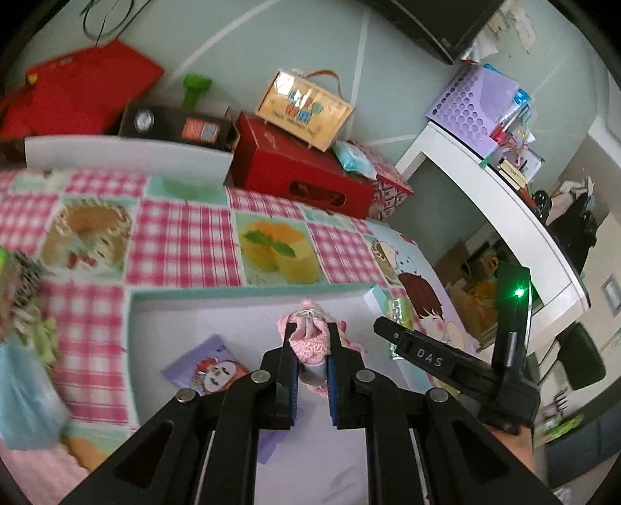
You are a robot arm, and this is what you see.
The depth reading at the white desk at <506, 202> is 18.1in.
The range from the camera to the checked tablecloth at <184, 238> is 9.5in.
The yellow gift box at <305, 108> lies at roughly 18.7in from the camera.
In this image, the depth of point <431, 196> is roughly 41.0in.
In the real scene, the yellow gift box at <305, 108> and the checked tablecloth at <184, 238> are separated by 16.1in, point to point.
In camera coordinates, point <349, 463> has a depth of 6.1in.
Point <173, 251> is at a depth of 8.8in.
